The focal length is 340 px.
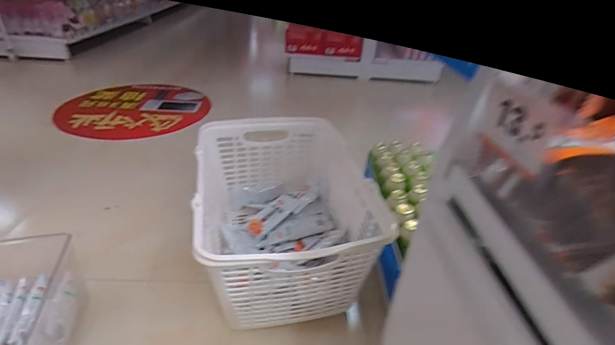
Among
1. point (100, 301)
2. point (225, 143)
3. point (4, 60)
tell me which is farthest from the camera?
point (4, 60)

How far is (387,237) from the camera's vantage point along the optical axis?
0.493 metres

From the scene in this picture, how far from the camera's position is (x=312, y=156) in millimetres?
837

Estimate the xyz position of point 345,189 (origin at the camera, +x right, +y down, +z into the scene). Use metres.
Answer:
(0.081, 0.036, 0.729)

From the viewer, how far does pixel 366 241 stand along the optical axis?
0.483 m

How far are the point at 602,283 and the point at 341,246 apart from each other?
304 millimetres

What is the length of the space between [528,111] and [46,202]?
1.362m

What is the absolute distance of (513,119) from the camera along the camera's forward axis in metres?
0.279

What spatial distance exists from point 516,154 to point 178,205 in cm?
99.8

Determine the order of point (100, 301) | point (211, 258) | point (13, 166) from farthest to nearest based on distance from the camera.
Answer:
point (13, 166)
point (100, 301)
point (211, 258)

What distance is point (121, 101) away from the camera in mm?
1474

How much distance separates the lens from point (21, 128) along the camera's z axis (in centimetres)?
119.2

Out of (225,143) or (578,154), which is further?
(225,143)

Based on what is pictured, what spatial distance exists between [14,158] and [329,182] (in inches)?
43.04

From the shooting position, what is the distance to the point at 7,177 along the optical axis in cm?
111.4

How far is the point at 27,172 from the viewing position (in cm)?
113.8

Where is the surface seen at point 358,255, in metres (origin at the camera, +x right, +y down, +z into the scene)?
(0.077, 0.126, 0.514)

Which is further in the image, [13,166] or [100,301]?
[13,166]

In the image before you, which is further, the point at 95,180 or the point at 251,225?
the point at 95,180

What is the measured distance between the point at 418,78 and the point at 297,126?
1.318 meters

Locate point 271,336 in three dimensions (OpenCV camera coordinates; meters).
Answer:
(-0.065, 0.297, 0.615)

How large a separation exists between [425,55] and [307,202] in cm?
120.1

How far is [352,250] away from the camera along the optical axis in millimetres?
493
